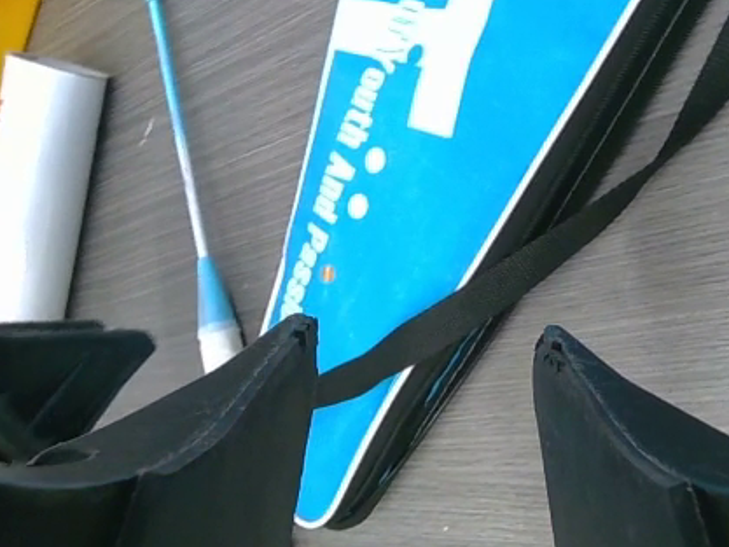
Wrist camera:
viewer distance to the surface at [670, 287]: 27.4 cm
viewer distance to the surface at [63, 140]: 50.0 cm
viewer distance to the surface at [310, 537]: 41.2 cm
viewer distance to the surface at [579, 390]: 10.0 cm
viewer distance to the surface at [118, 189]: 52.3 cm
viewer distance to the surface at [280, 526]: 11.9 cm
